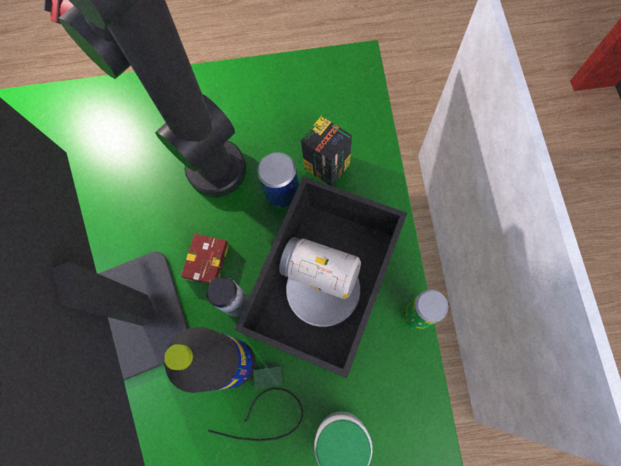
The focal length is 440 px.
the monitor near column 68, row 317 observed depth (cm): 60.5
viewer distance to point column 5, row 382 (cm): 44.2
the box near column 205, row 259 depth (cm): 86.5
